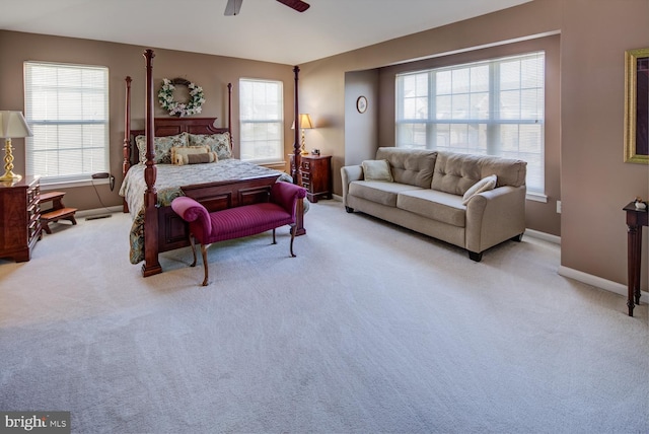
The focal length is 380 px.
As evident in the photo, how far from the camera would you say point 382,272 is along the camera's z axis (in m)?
3.60

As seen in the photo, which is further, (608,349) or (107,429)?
(608,349)

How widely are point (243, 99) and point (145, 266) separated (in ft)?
14.4

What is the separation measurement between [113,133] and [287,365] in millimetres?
5173

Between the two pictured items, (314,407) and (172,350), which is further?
(172,350)

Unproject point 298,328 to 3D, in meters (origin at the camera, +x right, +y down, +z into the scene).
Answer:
(-0.18, 0.77, 2.61)

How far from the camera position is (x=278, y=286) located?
329cm

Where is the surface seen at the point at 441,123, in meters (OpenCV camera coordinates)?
(1.77, -1.41, 5.67)

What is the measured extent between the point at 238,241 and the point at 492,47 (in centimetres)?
400

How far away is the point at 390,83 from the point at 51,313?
18.8 ft

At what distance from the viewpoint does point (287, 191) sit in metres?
4.14

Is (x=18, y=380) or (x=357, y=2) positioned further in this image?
(x=357, y=2)

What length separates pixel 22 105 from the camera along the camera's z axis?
5.09 metres

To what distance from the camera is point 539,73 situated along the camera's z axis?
434 centimetres

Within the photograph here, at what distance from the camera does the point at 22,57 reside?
5004mm

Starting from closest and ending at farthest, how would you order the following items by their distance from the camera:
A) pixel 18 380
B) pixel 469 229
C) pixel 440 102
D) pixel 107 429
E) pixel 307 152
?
pixel 107 429 → pixel 18 380 → pixel 469 229 → pixel 440 102 → pixel 307 152

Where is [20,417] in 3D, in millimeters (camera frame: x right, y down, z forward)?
(-1452, 957, 1798)

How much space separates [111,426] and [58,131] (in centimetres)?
515

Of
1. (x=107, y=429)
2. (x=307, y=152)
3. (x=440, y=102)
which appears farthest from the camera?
(x=307, y=152)

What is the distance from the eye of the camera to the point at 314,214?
19.2ft

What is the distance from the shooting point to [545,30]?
146 inches

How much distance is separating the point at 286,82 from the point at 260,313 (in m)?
5.82

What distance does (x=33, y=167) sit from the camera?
527 centimetres
